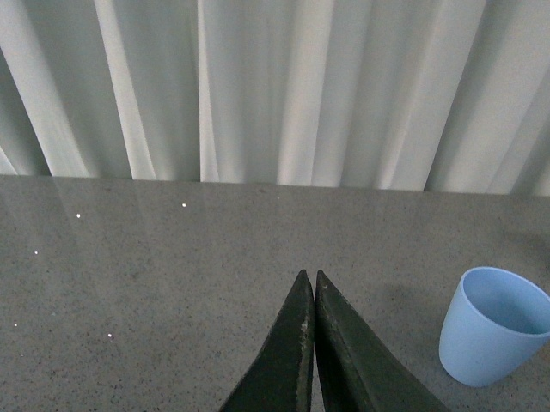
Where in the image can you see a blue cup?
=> (492, 326)
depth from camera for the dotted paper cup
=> I can't spot any dotted paper cup.
